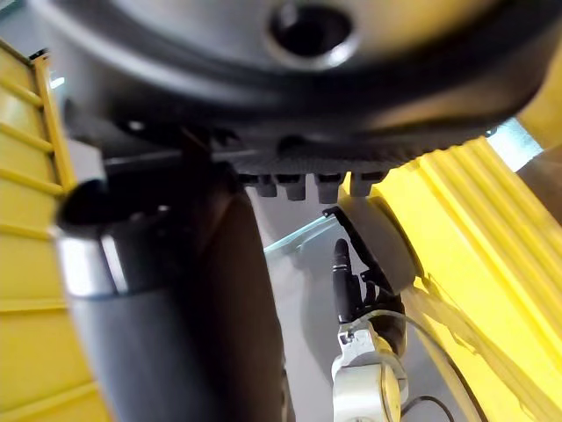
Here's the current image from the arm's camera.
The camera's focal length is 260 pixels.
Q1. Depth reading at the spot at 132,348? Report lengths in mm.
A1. That's 51 mm.

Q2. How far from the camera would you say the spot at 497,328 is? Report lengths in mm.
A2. Looks like 210 mm.

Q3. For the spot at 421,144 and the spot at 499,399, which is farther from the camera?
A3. The spot at 499,399, by depth.

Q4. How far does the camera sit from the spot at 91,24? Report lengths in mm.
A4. Its depth is about 47 mm.

